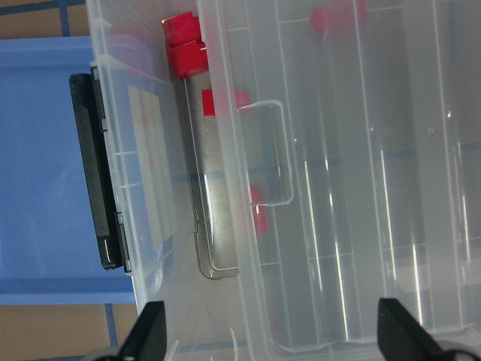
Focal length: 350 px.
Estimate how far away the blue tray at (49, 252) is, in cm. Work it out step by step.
Physical span ≈ 33.6 cm
Edges: (63, 38), (67, 302)
Apparent span = sqrt((67 - 63)^2 + (302 - 38)^2) = 264 px
Depth = focal length * physical span / apparent span = 350 * 33.6 / 264 = 44.5 cm
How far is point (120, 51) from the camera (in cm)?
30.3
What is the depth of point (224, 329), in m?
0.472
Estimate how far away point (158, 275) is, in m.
0.333
